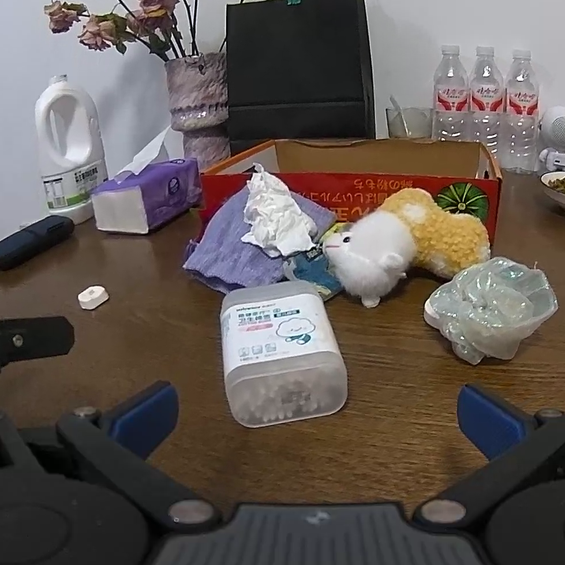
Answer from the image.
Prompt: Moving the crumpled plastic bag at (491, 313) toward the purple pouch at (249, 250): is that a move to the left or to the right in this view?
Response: Left

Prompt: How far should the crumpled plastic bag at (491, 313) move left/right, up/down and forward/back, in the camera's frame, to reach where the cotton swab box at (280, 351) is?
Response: Left 0.122 m, down 0.017 m, back 0.021 m

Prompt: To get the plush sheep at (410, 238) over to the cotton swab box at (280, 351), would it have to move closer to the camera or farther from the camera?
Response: Closer

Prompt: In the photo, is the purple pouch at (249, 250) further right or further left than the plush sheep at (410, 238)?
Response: Left

